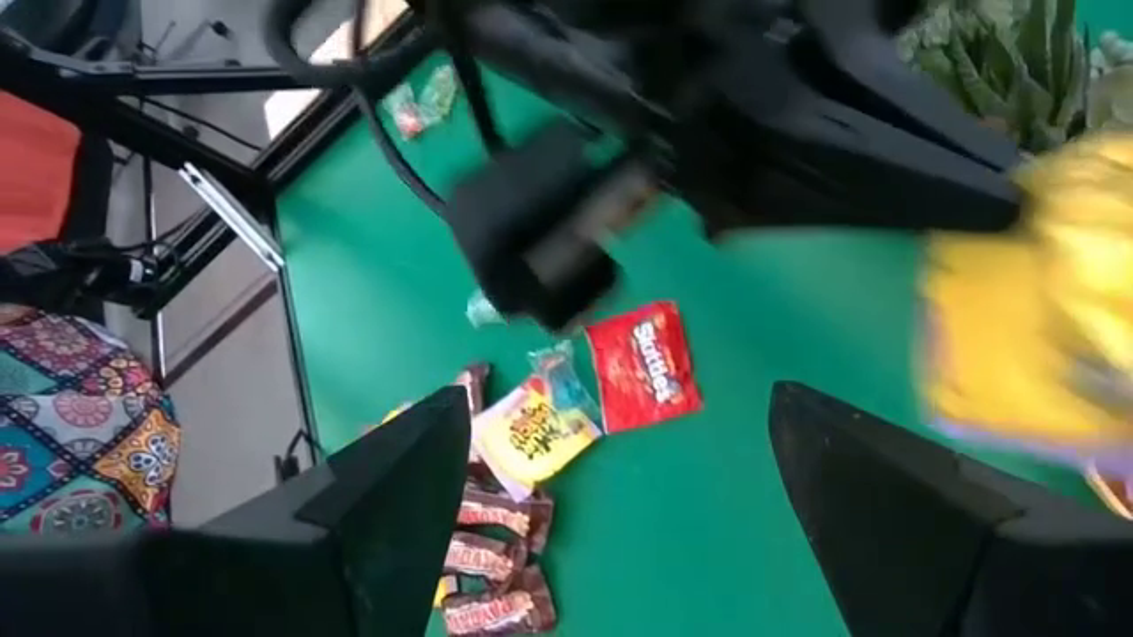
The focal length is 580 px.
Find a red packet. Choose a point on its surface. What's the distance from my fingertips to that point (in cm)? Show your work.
Where the fingertips would meet: at (619, 415), depth ≈ 10.9 cm
Red packet: at (643, 360), depth ≈ 41.6 cm
Forward = object depth - fingertip depth = 41.6 - 10.9 = 30.7 cm
Right of the fingertips ≈ 4.7 cm
Down from the fingertips ≈ 1.2 cm
Distance = √(forward² + right² + down²) = √(30.7² + 4.7² + 1.2²) = 31.1 cm
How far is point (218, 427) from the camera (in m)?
2.053
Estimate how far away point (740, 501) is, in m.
0.361
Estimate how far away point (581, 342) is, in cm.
44.9
